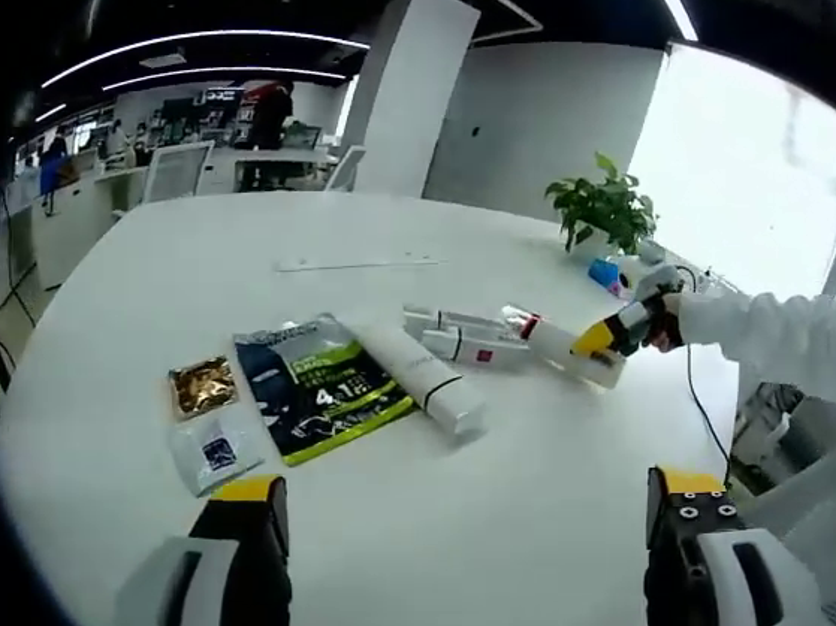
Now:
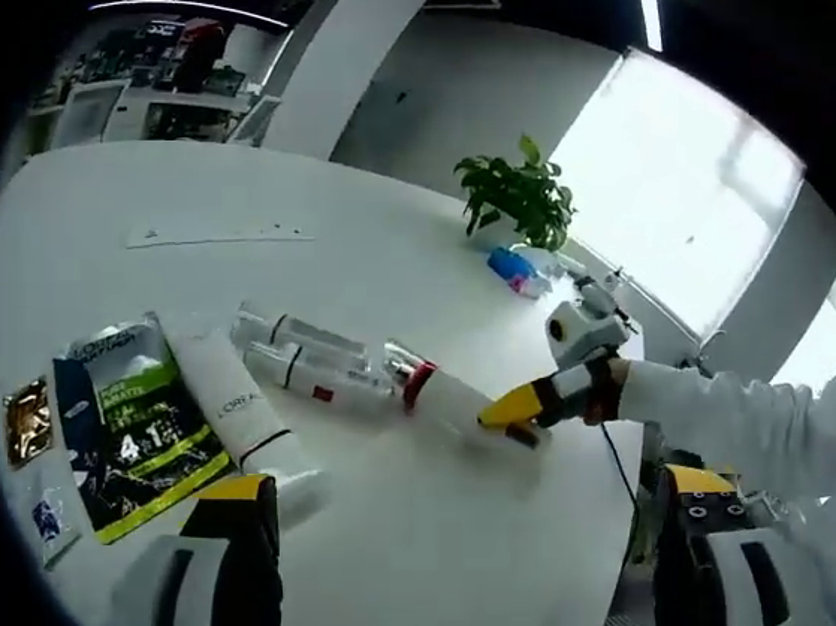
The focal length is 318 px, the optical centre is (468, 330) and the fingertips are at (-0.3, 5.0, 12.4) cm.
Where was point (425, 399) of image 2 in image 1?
[535, 343]
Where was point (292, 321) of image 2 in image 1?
[447, 314]
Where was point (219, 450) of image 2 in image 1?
[404, 395]
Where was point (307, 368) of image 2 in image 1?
[469, 339]
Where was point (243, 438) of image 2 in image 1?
[426, 384]
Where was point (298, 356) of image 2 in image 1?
[460, 333]
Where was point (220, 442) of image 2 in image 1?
[404, 390]
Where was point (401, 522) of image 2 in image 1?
[544, 441]
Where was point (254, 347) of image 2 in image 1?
[427, 333]
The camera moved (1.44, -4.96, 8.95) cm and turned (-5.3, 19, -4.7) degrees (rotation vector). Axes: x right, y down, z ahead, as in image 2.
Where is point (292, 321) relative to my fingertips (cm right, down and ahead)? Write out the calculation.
In image 1: (447, 314)
Lens distortion: too large to triangulate
Depth ≈ 23.5 cm
Right of the camera ≈ -14.6 cm
Down from the camera ≈ -0.7 cm
From the fingertips = (right, down, depth) - fingertips = (-14.6, -0.7, 23.5) - (-0.3, 5.0, 12.4) = (-14.3, -5.7, 11.1) cm
Between the fingers? no
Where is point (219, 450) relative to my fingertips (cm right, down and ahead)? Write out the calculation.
In image 1: (404, 395)
Lens distortion: too large to triangulate
Depth ≈ 14.0 cm
Right of the camera ≈ -15.4 cm
Down from the camera ≈ 7.4 cm
From the fingertips = (right, down, depth) - fingertips = (-15.4, 7.4, 14.0) - (-0.3, 5.0, 12.4) = (-15.1, 2.4, 1.6) cm
Between the fingers? no
